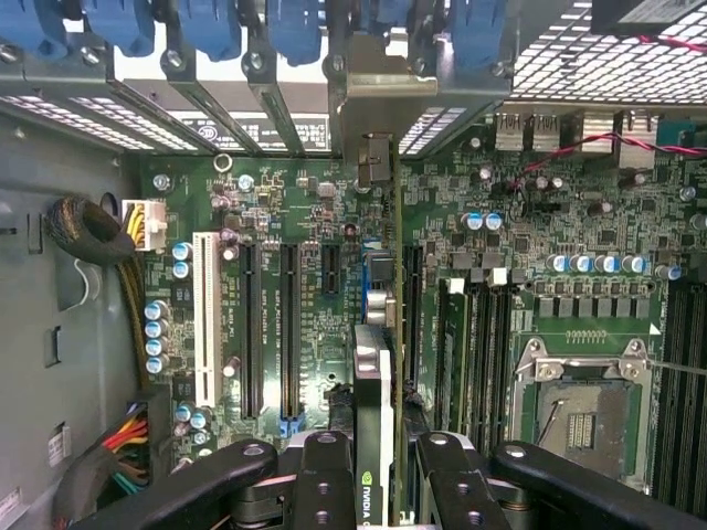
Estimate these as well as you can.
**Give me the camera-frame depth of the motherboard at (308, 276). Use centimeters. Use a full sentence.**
The range from the camera to the motherboard at (308, 276) is 22.2 cm.

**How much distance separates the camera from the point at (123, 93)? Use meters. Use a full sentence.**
Seen from the camera, the point at (123, 93) lies at a depth of 0.121 m.

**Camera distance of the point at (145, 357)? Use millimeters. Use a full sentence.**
The distance from the camera to the point at (145, 357) is 220 mm.

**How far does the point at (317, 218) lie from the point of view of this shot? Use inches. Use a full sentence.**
In camera coordinates, the point at (317, 218) has a depth of 8.6 in.

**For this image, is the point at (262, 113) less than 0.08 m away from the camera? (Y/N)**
N

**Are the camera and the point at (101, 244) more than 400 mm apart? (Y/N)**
N

